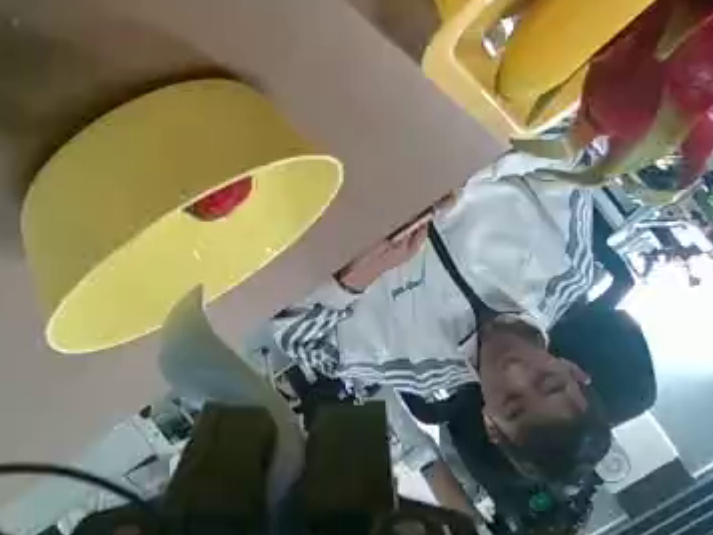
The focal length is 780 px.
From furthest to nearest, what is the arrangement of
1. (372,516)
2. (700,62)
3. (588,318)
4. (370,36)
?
(588,318) → (700,62) → (370,36) → (372,516)

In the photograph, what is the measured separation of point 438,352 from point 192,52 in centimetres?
117.4

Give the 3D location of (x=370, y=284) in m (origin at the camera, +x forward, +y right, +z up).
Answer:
(1.340, 0.023, -0.027)

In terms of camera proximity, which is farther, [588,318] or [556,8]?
[588,318]

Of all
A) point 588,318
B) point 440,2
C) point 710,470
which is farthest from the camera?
point 710,470

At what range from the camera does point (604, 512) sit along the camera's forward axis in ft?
18.70

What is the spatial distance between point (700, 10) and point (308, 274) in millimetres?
361

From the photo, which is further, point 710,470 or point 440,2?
point 710,470

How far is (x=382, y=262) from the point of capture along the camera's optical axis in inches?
49.67

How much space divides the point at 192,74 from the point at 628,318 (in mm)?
1337

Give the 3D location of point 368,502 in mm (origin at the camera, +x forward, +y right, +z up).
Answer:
(117, 2, -34)

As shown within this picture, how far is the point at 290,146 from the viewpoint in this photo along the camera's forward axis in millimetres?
247

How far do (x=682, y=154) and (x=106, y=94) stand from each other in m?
0.28

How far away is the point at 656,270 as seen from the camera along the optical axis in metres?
5.55

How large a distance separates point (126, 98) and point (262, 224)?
3.57 inches

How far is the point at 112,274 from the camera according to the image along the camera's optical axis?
30.3cm

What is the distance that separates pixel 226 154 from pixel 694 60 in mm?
242

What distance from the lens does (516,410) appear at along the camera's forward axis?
128.9cm

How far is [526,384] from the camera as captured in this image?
129.5cm

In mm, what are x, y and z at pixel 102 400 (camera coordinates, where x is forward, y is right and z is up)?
(613, -199, -103)

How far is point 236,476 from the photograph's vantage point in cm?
12.1

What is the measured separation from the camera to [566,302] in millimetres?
1398

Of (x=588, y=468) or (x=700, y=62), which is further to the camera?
(x=588, y=468)
